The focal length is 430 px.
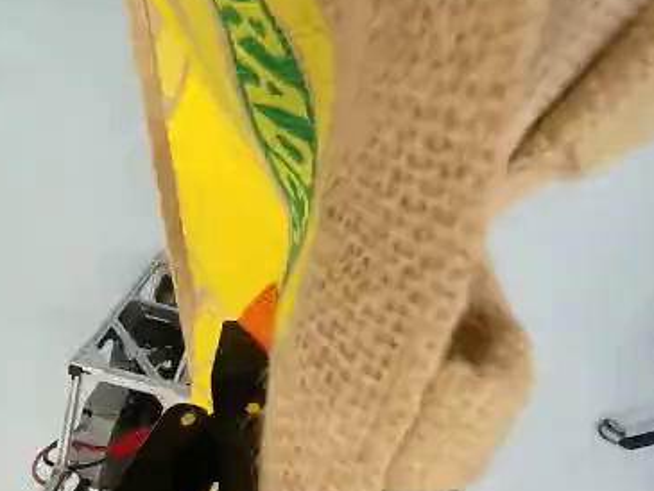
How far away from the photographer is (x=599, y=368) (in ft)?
4.67

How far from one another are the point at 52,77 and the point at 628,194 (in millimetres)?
1526

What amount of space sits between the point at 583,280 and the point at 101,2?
147.3 centimetres

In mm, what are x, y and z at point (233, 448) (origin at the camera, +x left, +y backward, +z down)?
(25, -116, 55)

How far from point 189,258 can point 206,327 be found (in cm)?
5.4

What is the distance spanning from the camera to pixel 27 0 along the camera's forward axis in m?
0.94

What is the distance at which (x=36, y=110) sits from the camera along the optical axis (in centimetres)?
103.2

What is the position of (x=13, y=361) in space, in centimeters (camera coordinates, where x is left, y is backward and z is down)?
(101.6, -129.9, 37.5)

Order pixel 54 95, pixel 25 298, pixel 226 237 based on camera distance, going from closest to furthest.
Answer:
1. pixel 226 237
2. pixel 54 95
3. pixel 25 298

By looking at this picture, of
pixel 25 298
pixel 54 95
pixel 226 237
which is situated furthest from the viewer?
pixel 25 298

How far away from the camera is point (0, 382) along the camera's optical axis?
1324 mm

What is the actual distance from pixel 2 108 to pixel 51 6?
294 mm

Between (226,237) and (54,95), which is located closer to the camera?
(226,237)

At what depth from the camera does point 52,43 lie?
3.216ft

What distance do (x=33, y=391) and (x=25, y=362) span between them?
113 millimetres

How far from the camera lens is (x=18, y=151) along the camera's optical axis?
1.07 metres

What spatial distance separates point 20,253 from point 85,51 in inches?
24.17

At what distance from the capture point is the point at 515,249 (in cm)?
126.2

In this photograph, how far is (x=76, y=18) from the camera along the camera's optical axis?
0.96 metres

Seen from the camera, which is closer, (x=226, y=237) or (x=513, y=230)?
(x=226, y=237)

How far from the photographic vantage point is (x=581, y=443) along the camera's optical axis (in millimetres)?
1532

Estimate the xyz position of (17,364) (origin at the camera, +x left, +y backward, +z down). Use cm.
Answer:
(100.7, -130.4, 38.8)

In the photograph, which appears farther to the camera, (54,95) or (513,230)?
(513,230)
